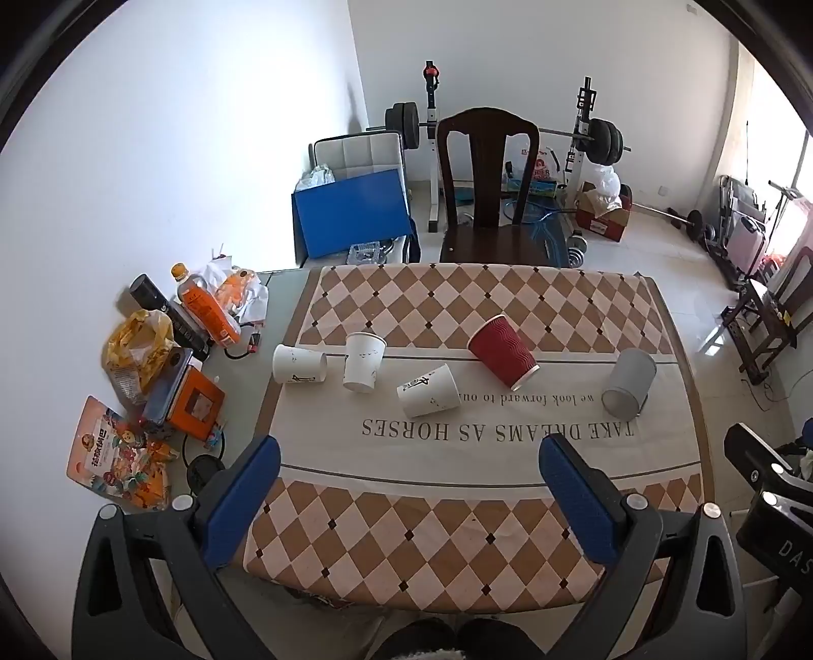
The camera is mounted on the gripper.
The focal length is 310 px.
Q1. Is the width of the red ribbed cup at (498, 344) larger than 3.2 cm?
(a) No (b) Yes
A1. b

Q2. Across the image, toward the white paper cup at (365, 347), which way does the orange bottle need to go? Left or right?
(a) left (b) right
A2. b

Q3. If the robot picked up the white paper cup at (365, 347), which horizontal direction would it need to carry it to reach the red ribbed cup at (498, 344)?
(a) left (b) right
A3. b

